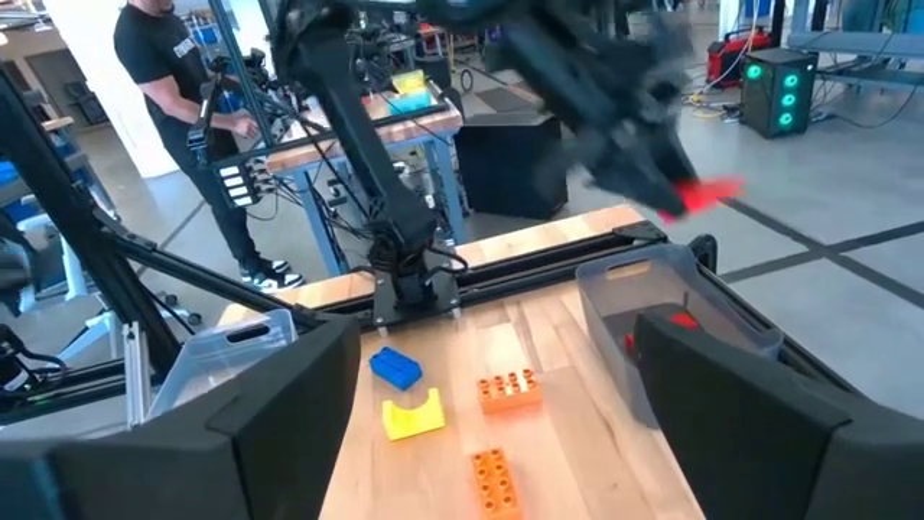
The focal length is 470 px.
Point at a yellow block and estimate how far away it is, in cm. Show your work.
Location: (406, 423)
Edges: (382, 422), (441, 407)
Size in pixels = √((441 − 382)² + (422 − 407)²) = 61 px
Real size ≈ 6.6 cm
Distance = focal length × real size / size in pixels = 470 × 6.6 / 61 = 50.9 cm
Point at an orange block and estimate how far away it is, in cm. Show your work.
Location: (511, 392)
Edges: (480, 398), (537, 384)
Size in pixels = √((537 − 480)² + (398 − 384)²) = 59 px
Real size ≈ 6.3 cm
Distance = focal length × real size / size in pixels = 470 × 6.3 / 59 = 50.2 cm
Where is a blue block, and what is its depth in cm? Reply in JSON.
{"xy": [393, 366], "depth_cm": 57.0}
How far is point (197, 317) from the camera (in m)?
2.280
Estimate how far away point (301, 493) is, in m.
0.075
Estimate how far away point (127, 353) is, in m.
0.610
